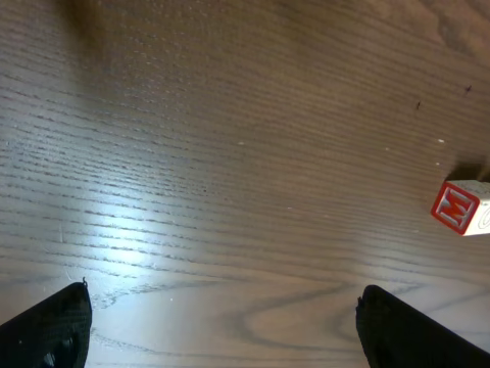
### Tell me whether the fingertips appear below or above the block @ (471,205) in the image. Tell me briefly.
The fingertips appear below the block @ (471,205) in the image.

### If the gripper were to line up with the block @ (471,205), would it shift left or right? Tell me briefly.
Right, no doubt.

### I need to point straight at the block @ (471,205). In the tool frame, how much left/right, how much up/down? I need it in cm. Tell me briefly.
Move the gripper 16.9 centimetres right and 4.0 centimetres down.

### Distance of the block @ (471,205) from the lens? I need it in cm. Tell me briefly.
Looks like 22.5 centimetres.

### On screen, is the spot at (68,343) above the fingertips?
No.

